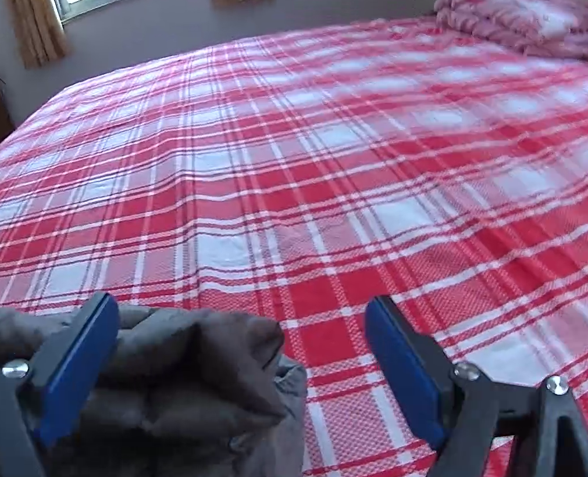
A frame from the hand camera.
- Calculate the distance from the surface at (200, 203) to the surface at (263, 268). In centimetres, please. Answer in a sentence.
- The straight-line distance between the surface at (200, 203) and the surface at (263, 268) is 11.9 cm.
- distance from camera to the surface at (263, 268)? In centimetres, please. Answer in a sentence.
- Looking through the camera, the surface at (263, 268) is about 28.2 cm away.
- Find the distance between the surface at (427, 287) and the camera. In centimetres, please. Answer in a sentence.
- From the lens, the surface at (427, 287) is about 24.9 cm away.
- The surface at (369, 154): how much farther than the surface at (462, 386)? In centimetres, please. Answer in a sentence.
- Subtracting the depth of the surface at (462, 386) from that of the surface at (369, 154) gives 32.6 cm.
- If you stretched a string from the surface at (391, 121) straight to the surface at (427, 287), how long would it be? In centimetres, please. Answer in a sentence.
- The estimated distance from the surface at (427, 287) to the surface at (391, 121) is 28.2 cm.
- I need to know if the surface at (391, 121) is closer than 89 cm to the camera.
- Yes.
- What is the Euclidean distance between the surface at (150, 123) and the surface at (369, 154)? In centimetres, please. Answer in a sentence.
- The estimated distance from the surface at (369, 154) to the surface at (150, 123) is 38.9 cm.
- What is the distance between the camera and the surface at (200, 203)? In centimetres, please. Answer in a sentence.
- In this image, the depth of the surface at (200, 203) is roughly 35.7 cm.
